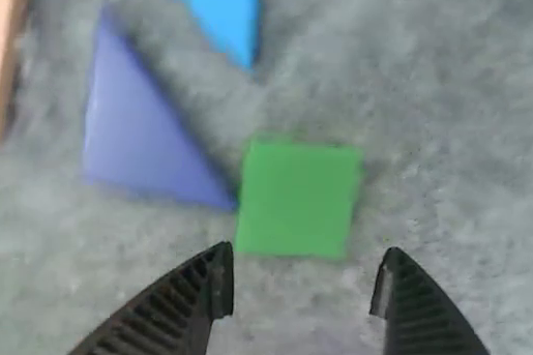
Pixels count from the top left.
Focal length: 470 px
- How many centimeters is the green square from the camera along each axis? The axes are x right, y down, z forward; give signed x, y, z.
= [1.4, 0.5, 14.1]
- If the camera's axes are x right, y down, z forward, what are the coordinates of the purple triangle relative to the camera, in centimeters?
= [-3.2, -1.3, 13.5]
